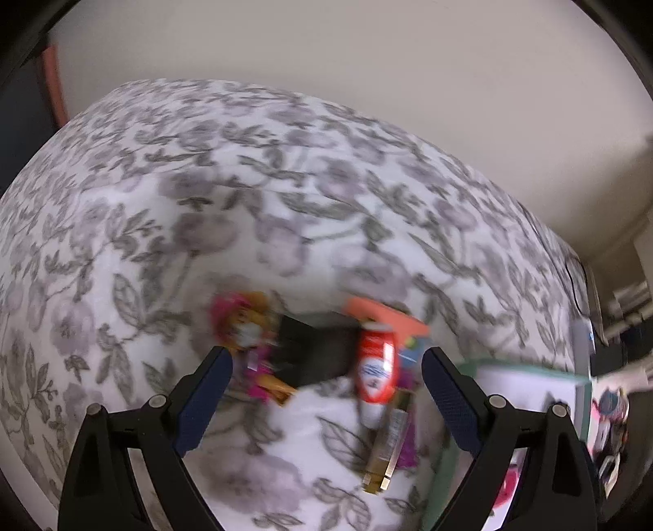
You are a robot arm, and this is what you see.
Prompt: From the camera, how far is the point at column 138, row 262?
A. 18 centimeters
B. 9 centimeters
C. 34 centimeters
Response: A.

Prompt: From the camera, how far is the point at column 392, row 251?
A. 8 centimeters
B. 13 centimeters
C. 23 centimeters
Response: C.

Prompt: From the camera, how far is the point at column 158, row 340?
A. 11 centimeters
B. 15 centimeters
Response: B.

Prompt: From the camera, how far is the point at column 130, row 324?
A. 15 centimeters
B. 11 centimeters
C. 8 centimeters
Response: A.

